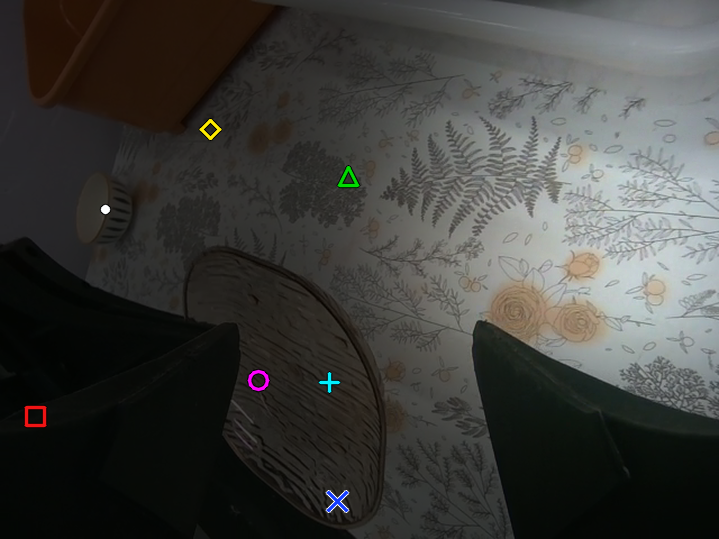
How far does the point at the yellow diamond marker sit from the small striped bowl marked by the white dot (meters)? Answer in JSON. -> {"answer_m": 0.206}
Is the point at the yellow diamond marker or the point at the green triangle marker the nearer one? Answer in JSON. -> {"answer": "point at the green triangle marker"}
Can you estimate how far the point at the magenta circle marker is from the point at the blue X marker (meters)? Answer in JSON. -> {"answer_m": 0.081}
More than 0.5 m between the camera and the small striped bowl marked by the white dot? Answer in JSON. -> {"answer": true}
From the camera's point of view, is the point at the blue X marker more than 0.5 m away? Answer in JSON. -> {"answer": false}
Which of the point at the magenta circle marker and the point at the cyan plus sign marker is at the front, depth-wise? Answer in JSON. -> {"answer": "point at the cyan plus sign marker"}
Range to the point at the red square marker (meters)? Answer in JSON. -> {"answer_m": 0.072}
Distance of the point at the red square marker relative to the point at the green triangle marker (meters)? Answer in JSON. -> {"answer_m": 0.388}
